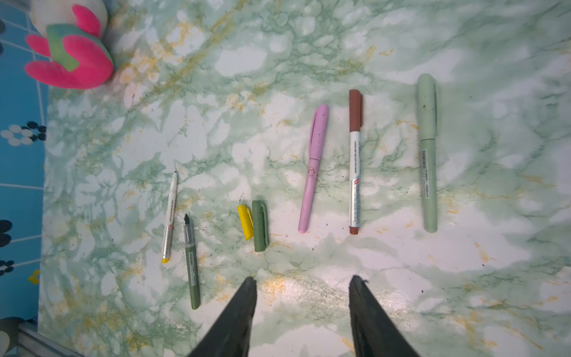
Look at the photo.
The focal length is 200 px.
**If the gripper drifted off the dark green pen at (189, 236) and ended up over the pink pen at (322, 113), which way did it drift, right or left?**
Right.

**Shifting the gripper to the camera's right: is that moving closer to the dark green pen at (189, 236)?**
No.

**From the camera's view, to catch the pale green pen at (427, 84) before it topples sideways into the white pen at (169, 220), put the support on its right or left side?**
Left.

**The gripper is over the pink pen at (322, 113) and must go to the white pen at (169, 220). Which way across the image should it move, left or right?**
Left.

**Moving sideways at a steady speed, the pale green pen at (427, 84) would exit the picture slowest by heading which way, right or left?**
Left.

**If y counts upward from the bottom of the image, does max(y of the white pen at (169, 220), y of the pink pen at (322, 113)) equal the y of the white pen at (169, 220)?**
No.

